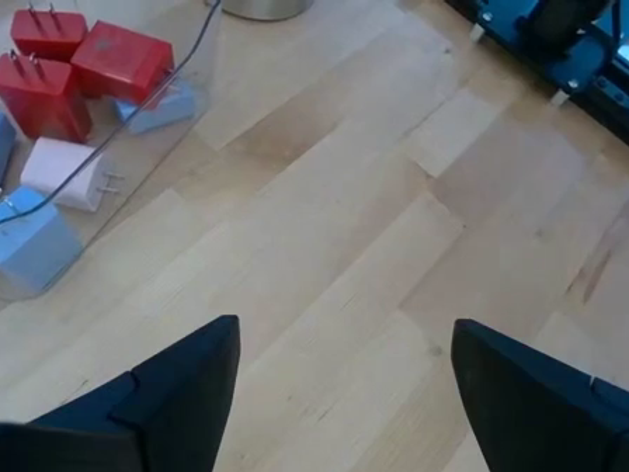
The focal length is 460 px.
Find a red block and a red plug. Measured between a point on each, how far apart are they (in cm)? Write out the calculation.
Red block: pixel (121, 61), depth ≈ 31.4 cm
Red plug: pixel (34, 83), depth ≈ 29.5 cm
Offset in the image plane ≈ 5.5 cm
Depth offset = 31.4 - 29.5 = 1.9 cm
Total distance = √(offset in the image plane² + depth offset²) = √(5.5² + 1.9²) = 5.8 cm
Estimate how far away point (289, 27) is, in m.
0.432
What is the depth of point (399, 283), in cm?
35.0
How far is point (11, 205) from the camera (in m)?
0.255
